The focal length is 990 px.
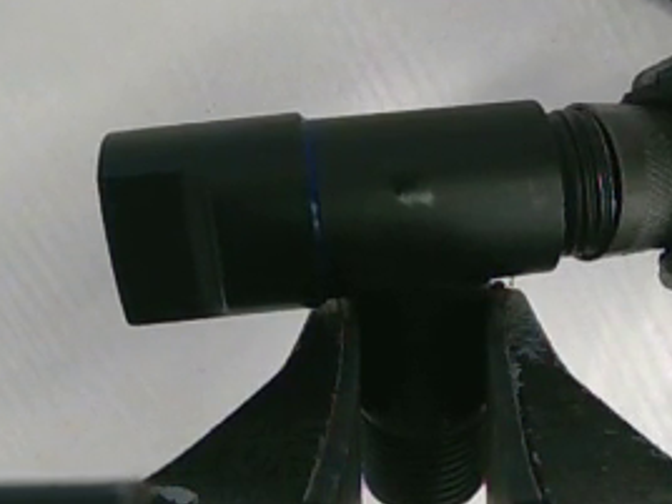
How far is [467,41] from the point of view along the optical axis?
27.3 cm

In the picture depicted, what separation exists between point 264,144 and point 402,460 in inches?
1.89

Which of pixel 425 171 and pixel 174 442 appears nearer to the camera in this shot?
pixel 425 171

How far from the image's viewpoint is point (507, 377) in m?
0.106

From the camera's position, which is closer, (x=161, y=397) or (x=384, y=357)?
(x=384, y=357)

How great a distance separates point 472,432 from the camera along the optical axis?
13.6 cm

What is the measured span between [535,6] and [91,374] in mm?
160

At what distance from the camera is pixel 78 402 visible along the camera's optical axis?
279mm

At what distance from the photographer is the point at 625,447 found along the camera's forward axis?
0.086 meters

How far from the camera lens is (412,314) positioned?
128 millimetres

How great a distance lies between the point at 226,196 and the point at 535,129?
39 mm

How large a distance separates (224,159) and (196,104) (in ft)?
0.515

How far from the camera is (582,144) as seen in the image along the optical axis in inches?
4.79

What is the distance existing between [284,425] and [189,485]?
17mm

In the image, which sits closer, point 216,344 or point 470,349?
point 470,349

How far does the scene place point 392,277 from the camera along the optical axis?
0.402 ft

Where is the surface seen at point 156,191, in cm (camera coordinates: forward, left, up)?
(11.9, 2.1, 0.7)

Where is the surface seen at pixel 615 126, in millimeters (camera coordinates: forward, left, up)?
(122, -36, 16)

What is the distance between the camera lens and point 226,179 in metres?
0.119

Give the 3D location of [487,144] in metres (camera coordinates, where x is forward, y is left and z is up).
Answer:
(0.120, -0.019, 0.013)
